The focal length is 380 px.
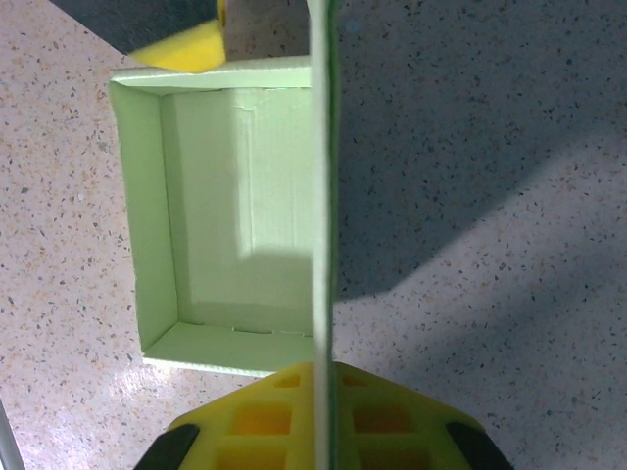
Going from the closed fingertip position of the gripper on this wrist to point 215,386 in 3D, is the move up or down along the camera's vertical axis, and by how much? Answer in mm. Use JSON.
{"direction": "down", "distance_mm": 62}

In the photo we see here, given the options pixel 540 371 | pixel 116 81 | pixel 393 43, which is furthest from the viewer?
pixel 540 371

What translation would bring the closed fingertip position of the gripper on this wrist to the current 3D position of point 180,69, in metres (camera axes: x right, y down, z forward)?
(-0.054, -0.101, 0.055)

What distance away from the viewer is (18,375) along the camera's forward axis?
0.256 m

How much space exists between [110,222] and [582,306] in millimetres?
297

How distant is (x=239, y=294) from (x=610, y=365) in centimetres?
23.6

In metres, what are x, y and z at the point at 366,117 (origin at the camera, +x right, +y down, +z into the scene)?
(0.030, -0.071, 0.223)

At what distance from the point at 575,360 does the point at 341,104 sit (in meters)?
0.215

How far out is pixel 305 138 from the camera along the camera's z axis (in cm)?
21.0

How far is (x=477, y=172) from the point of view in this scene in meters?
0.225

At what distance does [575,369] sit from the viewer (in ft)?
0.787

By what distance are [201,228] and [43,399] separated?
16.7 centimetres

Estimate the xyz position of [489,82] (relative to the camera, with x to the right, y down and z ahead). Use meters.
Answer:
(0.100, -0.089, 0.218)

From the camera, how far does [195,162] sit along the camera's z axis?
0.219 m

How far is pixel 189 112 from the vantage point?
0.213m

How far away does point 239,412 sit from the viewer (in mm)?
69

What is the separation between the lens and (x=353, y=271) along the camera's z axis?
23.7 cm

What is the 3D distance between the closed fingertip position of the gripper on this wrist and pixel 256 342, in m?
0.138

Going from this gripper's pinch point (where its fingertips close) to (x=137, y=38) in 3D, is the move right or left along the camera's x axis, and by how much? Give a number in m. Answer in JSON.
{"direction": "left", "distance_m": 0.060}

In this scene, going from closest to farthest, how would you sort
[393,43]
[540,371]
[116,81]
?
1. [116,81]
2. [393,43]
3. [540,371]

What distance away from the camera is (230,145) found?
0.707 ft

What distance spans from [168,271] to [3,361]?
0.139 meters

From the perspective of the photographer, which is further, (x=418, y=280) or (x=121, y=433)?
(x=121, y=433)

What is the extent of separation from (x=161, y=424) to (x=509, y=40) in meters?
0.322

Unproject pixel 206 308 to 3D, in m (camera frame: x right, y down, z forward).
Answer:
(-0.067, 0.043, 0.236)

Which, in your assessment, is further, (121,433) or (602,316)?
(121,433)
